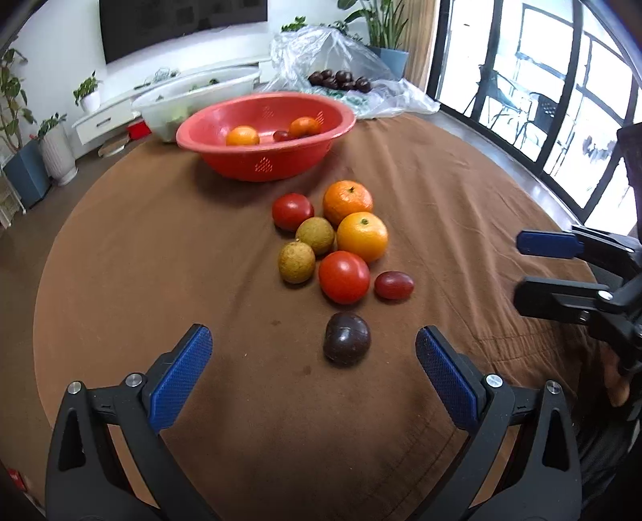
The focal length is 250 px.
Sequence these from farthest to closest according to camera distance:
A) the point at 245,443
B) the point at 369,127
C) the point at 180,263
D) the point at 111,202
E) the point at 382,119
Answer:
the point at 382,119 → the point at 369,127 → the point at 111,202 → the point at 180,263 → the point at 245,443

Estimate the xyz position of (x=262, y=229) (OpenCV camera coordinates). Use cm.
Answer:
(-4.2, -2.2, 19.9)

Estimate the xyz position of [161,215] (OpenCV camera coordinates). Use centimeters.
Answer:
(-15.1, -4.1, 21.1)

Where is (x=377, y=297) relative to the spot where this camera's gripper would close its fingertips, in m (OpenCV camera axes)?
(0.044, -0.007, 0.032)

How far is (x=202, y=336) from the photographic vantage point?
98 millimetres

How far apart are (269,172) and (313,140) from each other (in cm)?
5.5

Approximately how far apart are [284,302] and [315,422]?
78mm

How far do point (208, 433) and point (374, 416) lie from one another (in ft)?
0.31

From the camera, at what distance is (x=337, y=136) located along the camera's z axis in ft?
0.66

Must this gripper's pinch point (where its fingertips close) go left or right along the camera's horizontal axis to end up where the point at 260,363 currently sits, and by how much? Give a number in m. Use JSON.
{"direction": "left", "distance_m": 0.030}

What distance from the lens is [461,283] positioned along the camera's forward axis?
0.17 meters

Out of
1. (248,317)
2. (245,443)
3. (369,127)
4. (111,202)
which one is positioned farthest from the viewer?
(369,127)

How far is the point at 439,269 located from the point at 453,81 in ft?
9.27

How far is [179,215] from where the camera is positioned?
0.21m

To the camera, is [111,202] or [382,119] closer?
[111,202]

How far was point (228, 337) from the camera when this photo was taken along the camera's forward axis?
14.2 centimetres

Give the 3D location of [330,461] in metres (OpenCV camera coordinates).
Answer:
(0.009, 0.108, 0.097)

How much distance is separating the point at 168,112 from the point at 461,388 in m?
0.40

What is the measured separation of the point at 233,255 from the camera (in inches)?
7.16

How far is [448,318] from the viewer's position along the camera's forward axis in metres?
0.15

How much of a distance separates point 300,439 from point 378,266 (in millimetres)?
128

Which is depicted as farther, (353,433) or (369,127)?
(369,127)

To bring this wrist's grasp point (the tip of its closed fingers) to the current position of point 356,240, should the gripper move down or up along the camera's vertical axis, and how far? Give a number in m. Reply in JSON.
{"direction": "up", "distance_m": 0.045}

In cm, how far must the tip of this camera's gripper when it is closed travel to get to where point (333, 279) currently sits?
2.8

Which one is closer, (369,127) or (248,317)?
(248,317)

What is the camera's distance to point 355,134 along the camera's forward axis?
0.33 m

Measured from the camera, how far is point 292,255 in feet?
0.50
